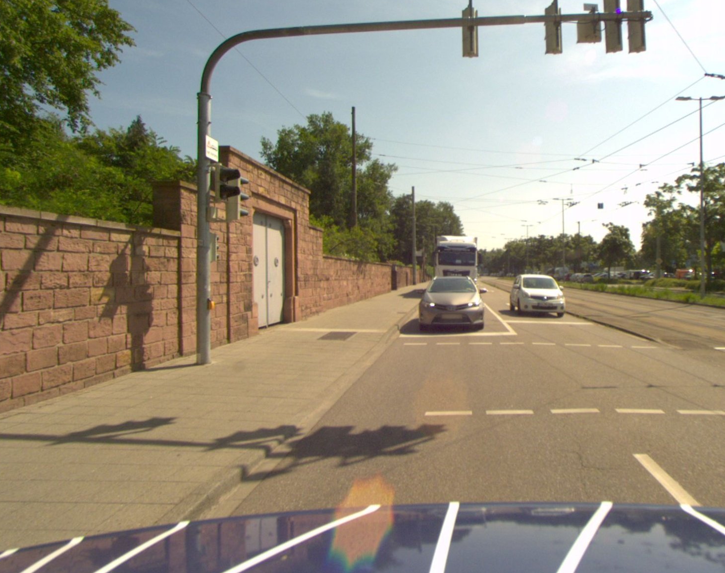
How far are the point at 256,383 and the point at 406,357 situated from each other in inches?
118

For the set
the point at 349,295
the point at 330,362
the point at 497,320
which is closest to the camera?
the point at 330,362

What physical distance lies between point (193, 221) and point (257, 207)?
3.99 m

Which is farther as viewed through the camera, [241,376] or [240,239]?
[240,239]

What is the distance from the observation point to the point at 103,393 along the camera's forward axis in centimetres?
677

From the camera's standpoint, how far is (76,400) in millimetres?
6403

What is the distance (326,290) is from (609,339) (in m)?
9.65

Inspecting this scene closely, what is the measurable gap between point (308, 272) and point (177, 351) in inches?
286

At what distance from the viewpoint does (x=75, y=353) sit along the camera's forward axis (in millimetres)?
6404

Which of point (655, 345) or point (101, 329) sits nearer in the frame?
point (101, 329)

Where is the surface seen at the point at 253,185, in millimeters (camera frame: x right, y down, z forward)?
(-2280, -2279, 10823)

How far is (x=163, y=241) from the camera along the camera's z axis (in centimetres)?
791

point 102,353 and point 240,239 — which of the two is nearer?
point 102,353

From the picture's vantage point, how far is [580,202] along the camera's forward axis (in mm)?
22960

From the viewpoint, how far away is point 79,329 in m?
6.46

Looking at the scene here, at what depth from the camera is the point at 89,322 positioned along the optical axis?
660 cm

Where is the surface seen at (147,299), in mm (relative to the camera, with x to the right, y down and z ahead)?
(-3101, 187, 7656)

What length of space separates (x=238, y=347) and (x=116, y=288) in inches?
134

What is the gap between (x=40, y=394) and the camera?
5.93 metres

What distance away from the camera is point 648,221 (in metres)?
37.0

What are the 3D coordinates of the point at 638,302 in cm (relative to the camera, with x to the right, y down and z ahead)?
(1484, 87, 2173)

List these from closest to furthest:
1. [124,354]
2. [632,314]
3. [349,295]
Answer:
[124,354], [632,314], [349,295]

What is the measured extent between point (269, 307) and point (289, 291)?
1092mm
